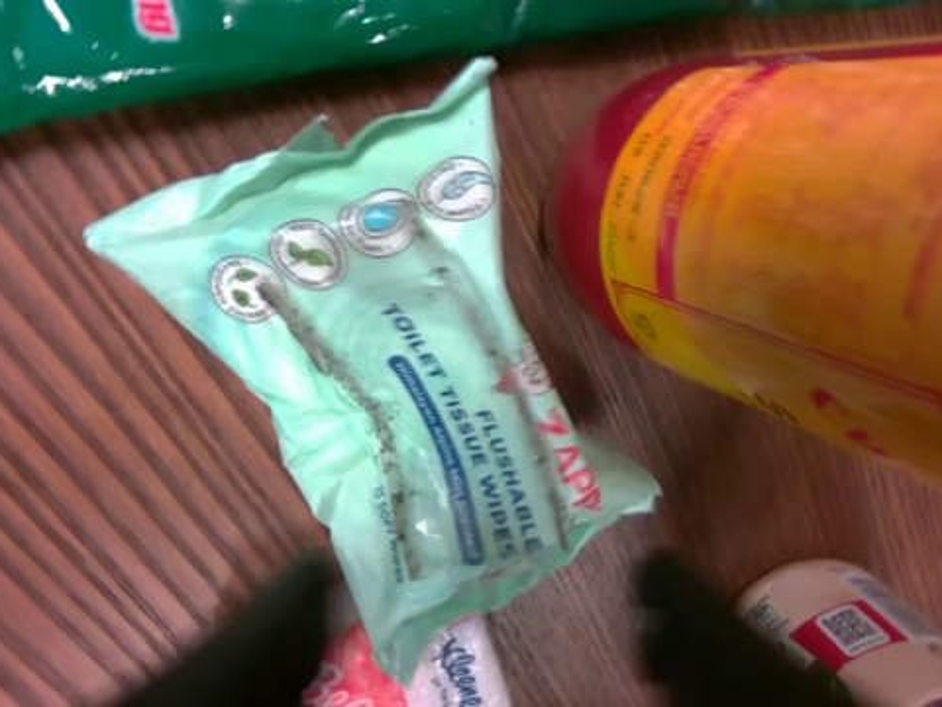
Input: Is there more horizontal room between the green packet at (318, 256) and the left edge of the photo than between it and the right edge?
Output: No
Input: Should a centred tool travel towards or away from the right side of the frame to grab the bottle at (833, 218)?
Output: Towards
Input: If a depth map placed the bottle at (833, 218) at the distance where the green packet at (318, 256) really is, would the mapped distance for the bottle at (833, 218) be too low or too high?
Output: Too high
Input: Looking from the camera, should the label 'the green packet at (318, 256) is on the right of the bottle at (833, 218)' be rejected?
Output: Yes
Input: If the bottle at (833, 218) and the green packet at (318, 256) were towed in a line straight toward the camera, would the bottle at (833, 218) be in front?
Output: Yes
